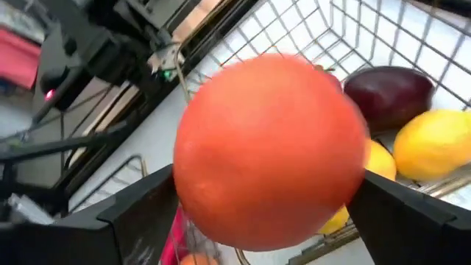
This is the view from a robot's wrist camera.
If the dark plum at 388,93 were perfectly sharp in this shot, would any blur on the orange at 268,150 come from it being behind the focus or in front of the focus?
Answer:
In front of the focus.
If a bug swapped left and right in a detector, which object would it wrongly call the left one, the orange at 268,150 or the dark plum at 388,93?
Answer:
The dark plum.
With scissors working up from the picture's bottom, which of the dark plum at 388,93 or the orange at 268,150 do they reach first?
Answer:
The orange.
Would the orange at 268,150 need a longer hook than the dark plum at 388,93 to pull it in to the camera?
Answer:
No.
Suppose the orange at 268,150 got nudged directly toward the dark plum at 388,93. Would it move to the right or left in the image?
Answer:
Right.
